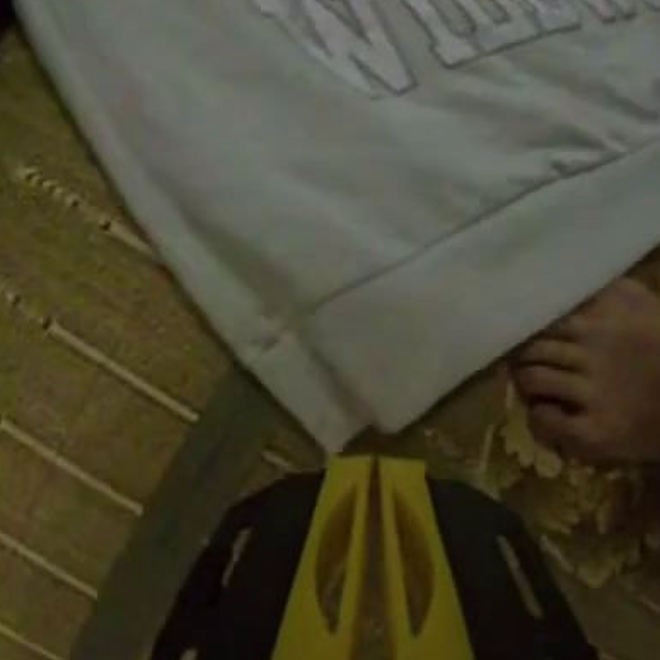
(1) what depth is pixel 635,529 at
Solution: about 247 millimeters
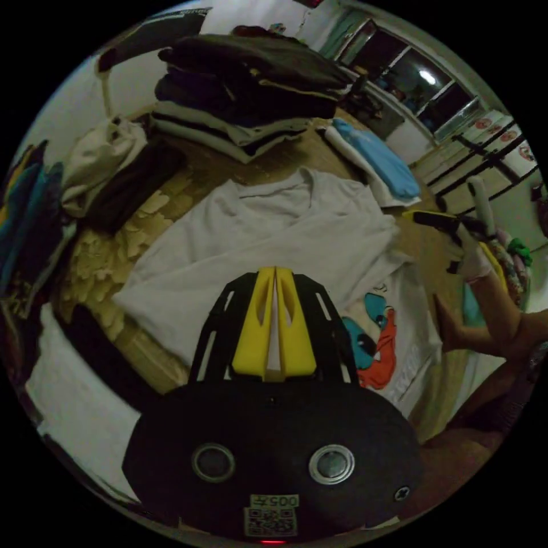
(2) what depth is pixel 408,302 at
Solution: about 343 millimeters
